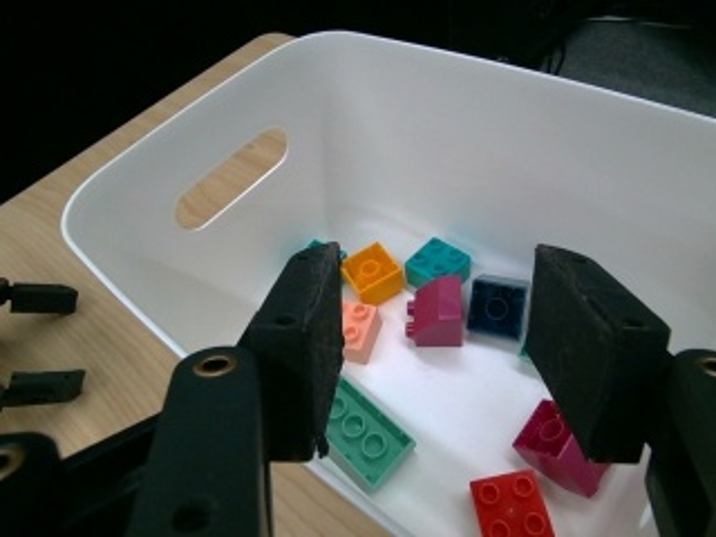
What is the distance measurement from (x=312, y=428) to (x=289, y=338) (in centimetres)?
1.7

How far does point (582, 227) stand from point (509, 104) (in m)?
0.075

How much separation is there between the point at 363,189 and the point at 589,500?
0.235 metres

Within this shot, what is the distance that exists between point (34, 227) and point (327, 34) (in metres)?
0.359

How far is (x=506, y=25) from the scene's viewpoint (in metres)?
1.497

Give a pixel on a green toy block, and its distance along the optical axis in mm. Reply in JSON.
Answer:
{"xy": [368, 430], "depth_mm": 258}

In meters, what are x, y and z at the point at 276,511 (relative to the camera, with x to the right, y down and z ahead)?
(-0.043, 0.131, 0.265)

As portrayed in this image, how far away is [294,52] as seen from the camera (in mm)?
276

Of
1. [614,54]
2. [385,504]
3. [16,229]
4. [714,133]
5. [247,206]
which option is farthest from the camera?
[614,54]

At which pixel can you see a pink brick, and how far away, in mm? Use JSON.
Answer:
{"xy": [359, 327], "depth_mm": 292}

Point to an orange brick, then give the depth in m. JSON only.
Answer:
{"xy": [372, 271], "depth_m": 0.323}

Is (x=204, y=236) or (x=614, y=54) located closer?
(x=204, y=236)

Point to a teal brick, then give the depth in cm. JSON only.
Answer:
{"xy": [437, 260], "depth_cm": 31.2}

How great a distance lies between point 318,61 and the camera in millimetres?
284

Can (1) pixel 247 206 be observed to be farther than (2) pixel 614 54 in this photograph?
No

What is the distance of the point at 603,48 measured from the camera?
5.224 feet

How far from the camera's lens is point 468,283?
0.317m

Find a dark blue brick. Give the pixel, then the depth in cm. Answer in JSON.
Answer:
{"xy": [497, 307], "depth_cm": 28.5}

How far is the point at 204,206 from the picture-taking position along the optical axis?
440mm

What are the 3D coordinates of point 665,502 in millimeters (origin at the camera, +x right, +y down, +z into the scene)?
(43, 33, 64)

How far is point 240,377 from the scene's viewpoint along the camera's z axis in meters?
0.068

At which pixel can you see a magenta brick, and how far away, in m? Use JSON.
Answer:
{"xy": [437, 309], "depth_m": 0.278}

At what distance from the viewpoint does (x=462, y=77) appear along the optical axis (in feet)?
0.775
